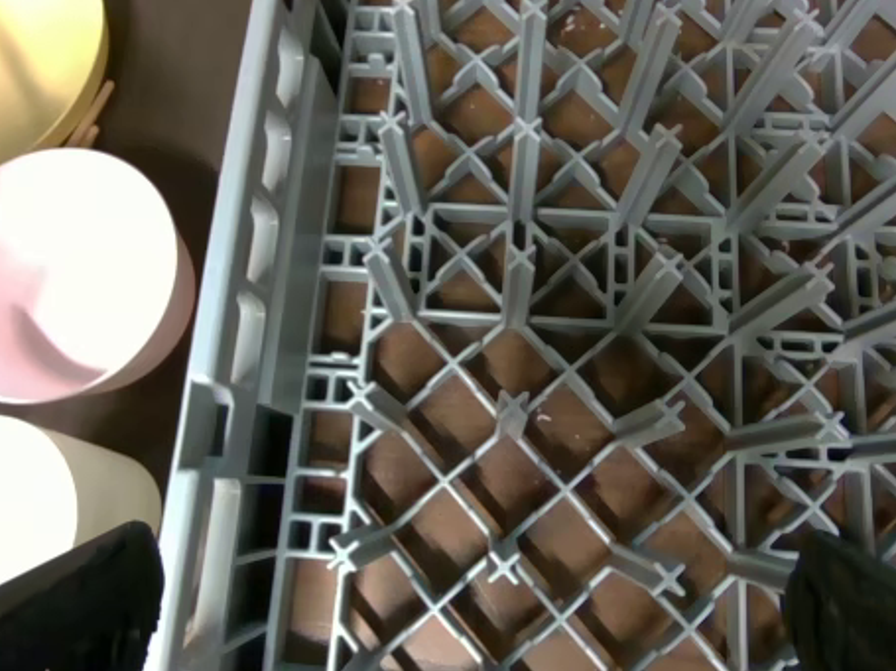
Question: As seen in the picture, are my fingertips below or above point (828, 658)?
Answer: Above.

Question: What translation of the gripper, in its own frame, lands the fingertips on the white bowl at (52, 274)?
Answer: 211 millimetres left / 27 millimetres down / 233 millimetres forward.

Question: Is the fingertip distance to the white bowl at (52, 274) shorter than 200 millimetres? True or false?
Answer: False.

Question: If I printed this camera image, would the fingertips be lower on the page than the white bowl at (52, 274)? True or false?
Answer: True.

